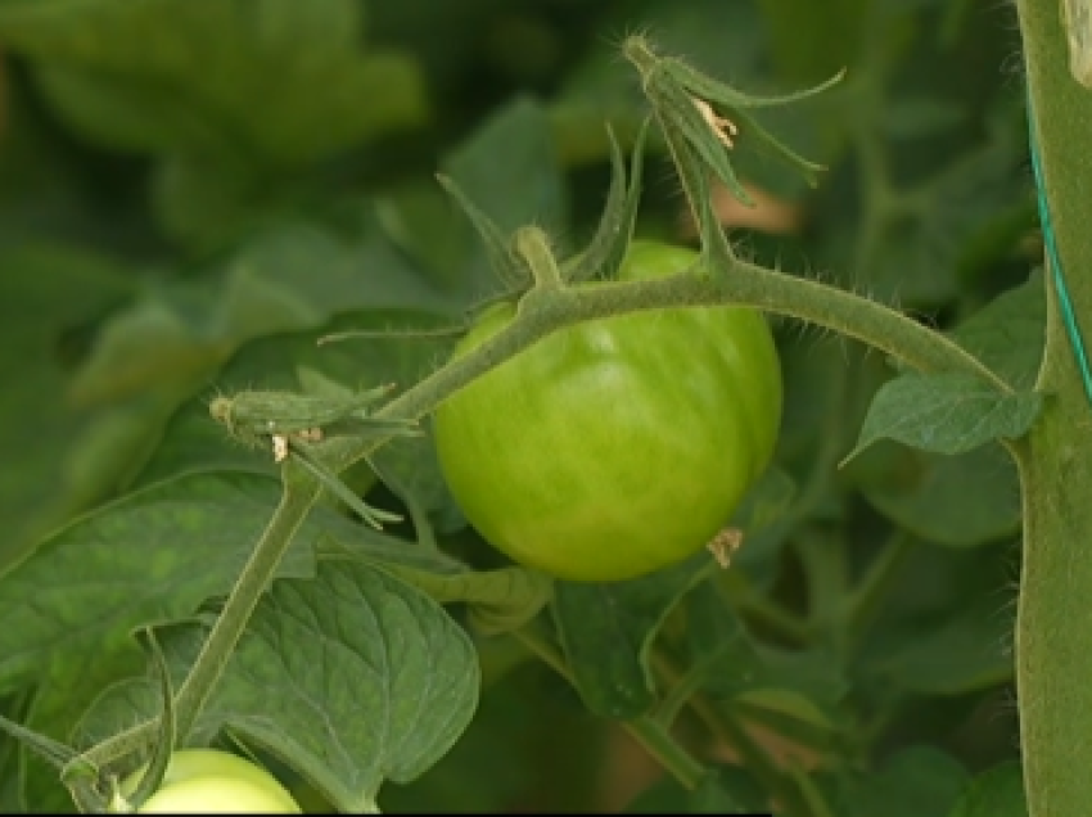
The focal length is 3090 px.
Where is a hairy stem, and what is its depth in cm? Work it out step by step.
Location: (686, 292)
Edge pixels: (332, 441), (995, 374)
Apparent size = √((995 - 332)² + (441 - 374)²) = 666 px
True size ≈ 11.1 cm
Depth = focal length × true size / apparent size = 3090 × 11.1 / 666 = 51.5 cm
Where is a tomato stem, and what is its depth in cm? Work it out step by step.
Location: (225, 621)
Edge pixels: (99, 767), (315, 479)
Apparent size = √((315 - 99)² + (767 - 479)²) = 360 px
True size ≈ 5.7 cm
Depth = focal length × true size / apparent size = 3090 × 5.7 / 360 = 48.9 cm
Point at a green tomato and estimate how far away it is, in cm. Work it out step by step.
Location: (616, 432)
Edge pixels: (461, 506), (775, 355)
Apparent size = √((775 - 461)² + (506 - 355)²) = 348 px
True size ≈ 6.2 cm
Depth = focal length × true size / apparent size = 3090 × 6.2 / 348 = 55.1 cm
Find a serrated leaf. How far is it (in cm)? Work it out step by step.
Location: (944, 414)
Edge pixels: (865, 419), (1037, 411)
Apparent size = √((1037 - 865)² + (419 - 411)²) = 172 px
True size ≈ 2.9 cm
Depth = focal length × true size / apparent size = 3090 × 2.9 / 172 = 52.1 cm
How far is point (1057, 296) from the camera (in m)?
0.52
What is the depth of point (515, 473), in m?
0.55
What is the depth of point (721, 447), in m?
0.55
